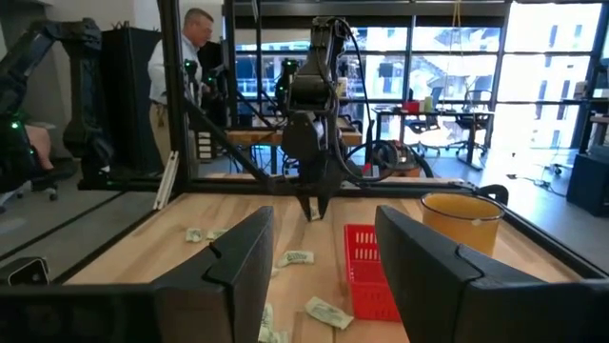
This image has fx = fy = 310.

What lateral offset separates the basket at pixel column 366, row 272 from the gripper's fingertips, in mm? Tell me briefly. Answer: Estimate: 81 millimeters to the right.
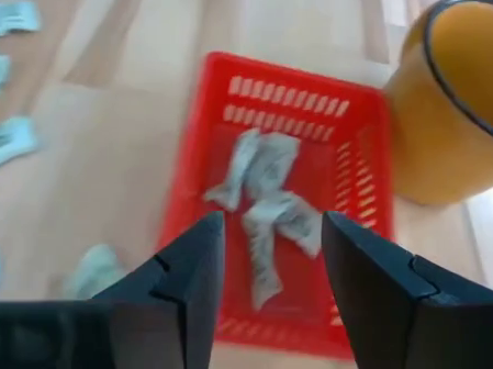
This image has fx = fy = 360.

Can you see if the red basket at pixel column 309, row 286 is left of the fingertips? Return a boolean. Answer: False
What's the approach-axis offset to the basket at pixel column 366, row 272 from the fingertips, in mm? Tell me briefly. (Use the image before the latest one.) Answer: 267 millimeters or so.
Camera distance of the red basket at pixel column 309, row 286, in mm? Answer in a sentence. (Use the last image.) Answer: The depth is 213 millimeters.
